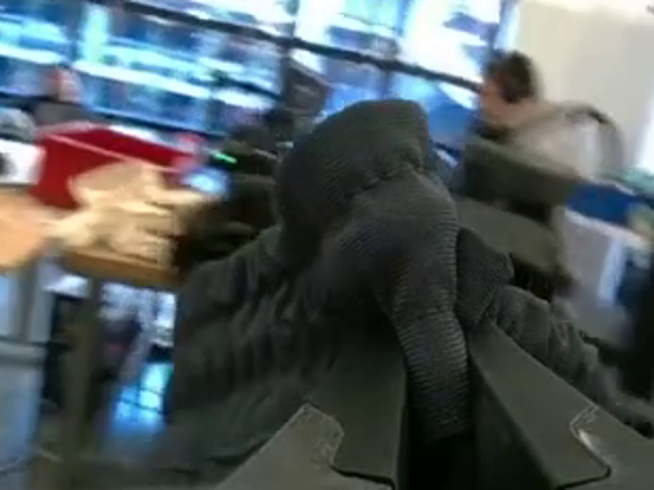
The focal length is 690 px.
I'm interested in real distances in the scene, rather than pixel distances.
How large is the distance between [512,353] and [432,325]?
0.013m

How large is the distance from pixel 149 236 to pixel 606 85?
9.503 ft

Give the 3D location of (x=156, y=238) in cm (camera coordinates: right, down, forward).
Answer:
(-44.8, -1.7, 184.3)

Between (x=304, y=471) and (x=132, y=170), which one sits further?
(x=132, y=170)

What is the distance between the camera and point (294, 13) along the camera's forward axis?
370.4 centimetres

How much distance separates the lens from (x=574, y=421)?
69 mm

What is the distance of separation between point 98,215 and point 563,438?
6.052 feet

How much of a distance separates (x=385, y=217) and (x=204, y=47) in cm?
379.2

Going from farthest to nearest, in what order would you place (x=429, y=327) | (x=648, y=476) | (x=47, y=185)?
1. (x=47, y=185)
2. (x=429, y=327)
3. (x=648, y=476)

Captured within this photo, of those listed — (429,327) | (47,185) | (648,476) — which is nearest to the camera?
(648,476)

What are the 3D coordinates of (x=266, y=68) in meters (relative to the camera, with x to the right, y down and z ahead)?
(-0.324, -0.955, 3.734)

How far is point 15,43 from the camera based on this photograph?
355.6 centimetres

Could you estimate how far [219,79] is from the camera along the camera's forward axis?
3716 mm

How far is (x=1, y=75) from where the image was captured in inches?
139.94

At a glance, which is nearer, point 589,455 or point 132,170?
point 589,455

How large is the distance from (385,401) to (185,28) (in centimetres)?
385.6

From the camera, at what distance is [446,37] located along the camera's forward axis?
3.741 metres

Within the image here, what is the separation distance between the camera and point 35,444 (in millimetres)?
2317

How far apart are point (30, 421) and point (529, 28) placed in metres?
3.072

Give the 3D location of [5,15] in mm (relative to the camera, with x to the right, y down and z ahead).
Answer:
(-1621, -1160, 3532)

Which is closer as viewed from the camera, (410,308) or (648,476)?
(648,476)

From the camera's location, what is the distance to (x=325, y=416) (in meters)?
0.072

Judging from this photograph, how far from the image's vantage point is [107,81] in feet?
11.992
